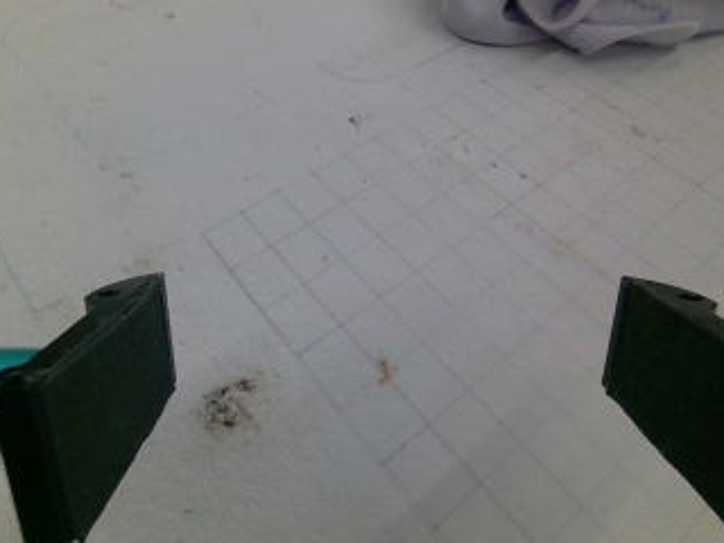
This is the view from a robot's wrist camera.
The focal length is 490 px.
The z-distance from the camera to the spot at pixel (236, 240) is 8.0in.
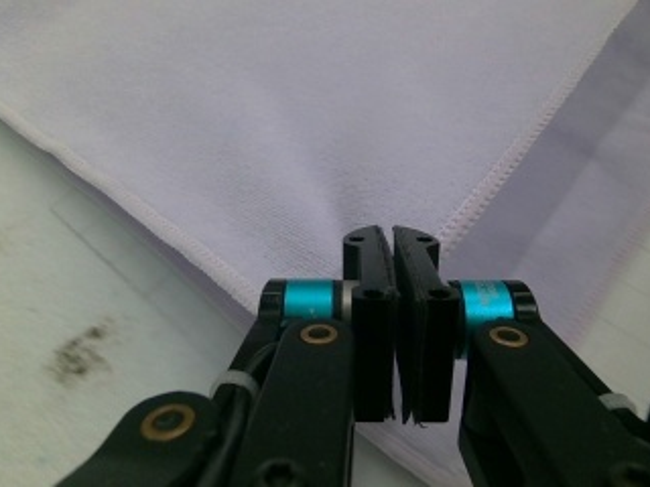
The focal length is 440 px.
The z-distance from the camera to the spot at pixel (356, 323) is 3.2in.
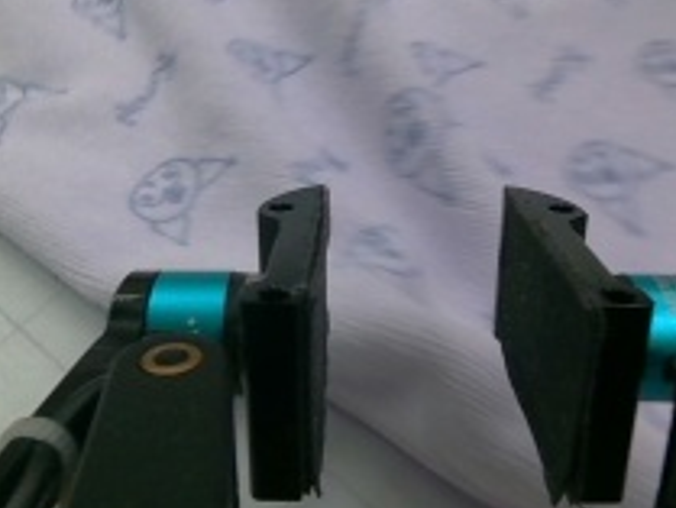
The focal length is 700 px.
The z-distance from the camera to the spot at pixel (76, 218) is 6.6in.
